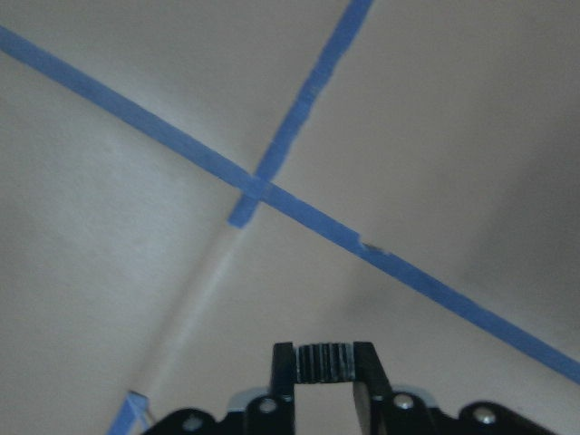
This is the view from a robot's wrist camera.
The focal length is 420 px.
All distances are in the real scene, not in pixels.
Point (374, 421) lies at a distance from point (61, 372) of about 7.1 inches.
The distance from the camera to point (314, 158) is 7.9 inches.
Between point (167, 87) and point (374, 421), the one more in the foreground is point (374, 421).
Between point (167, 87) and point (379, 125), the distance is 3.9 inches.
